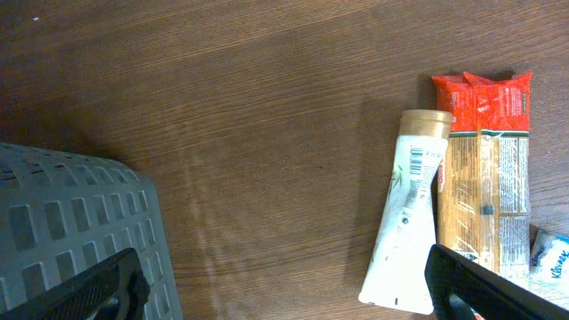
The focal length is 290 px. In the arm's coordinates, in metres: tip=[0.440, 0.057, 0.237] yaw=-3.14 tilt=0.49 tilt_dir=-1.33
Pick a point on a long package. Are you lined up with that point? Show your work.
Long package: at (483, 218)
Spot straight below the gripper: (311, 194)
Error right in the image ≈ 0.173 m
Error up in the image ≈ -0.017 m
Image right, in the arm's axes = (cos(yaw), sin(yaw)) = (cos(-3.14), sin(-3.14)) = (-1.000, -0.002)
Image up, in the arm's axes = (-sin(yaw), cos(yaw)) = (0.002, -1.000)
Move = error right · image right + error up · image up = 0.173 · (-1.000, -0.002) + (-0.017) · (0.002, -1.000) = (-0.173, 0.017) m
Goal = tip + move = (0.440, 0.057) + (-0.173, 0.017) = (0.267, 0.074) m
Length of the move = √((-0.173)² + 0.017²) = 0.174 m
Lined up (within 0.02 m)? 0.174 ≥ 0.02, so no
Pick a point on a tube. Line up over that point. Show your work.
Tube: at (394, 289)
Spot straight below the gripper: (311, 194)
Error right in the image ≈ 0.091 m
Error up in the image ≈ -0.098 m
Image right, in the arm's axes = (cos(yaw), sin(yaw)) = (cos(-3.14), sin(-3.14)) = (-1.000, -0.002)
Image up, in the arm's axes = (-sin(yaw), cos(yaw)) = (0.002, -1.000)
Move = error right · image right + error up · image up = 0.091 · (-1.000, -0.002) + (-0.098) · (0.002, -1.000) = (-0.091, 0.098) m
Goal = tip + move = (0.440, 0.057) + (-0.091, 0.098) = (0.349, 0.155) m
Length of the move = √((-0.091)² + 0.098²) = 0.134 m
Lined up already (within 0.02 m)? 0.134 ≥ 0.02, so no
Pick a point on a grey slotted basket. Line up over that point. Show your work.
Grey slotted basket: at (80, 208)
Spot straight below the gripper: (311, 194)
Error right in the image ≈ -0.171 m
Error up in the image ≈ -0.003 m
Image right, in the arm's axes = (cos(yaw), sin(yaw)) = (cos(-3.14), sin(-3.14)) = (-1.000, -0.002)
Image up, in the arm's axes = (-sin(yaw), cos(yaw)) = (0.002, -1.000)
Move = error right · image right + error up · image up = -0.171 · (-1.000, -0.002) + (-0.003) · (0.002, -1.000) = (0.171, 0.003) m
Goal = tip + move = (0.440, 0.057) + (0.171, 0.003) = (0.611, 0.060) m
Length of the move = √(0.171² + 0.003²) = 0.171 m
Lined up already (within 0.02 m)? 0.171 ≥ 0.02, so no
